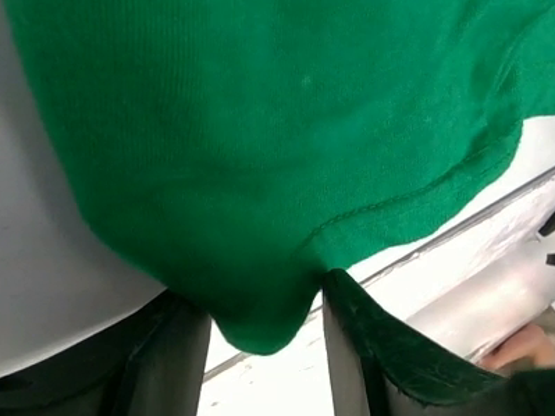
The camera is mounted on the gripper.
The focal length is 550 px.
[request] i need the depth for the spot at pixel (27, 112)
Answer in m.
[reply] I'd estimate 0.082 m.
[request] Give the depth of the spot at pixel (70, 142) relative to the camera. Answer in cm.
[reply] Looks like 8.2 cm.
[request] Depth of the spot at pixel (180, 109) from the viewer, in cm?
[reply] 8.1 cm.
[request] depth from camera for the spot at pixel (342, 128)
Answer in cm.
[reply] The camera is 11.2 cm from the spot at pixel (342, 128).
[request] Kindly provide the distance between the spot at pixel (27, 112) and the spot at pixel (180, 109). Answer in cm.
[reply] They're about 2.3 cm apart.
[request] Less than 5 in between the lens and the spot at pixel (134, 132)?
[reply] Yes.
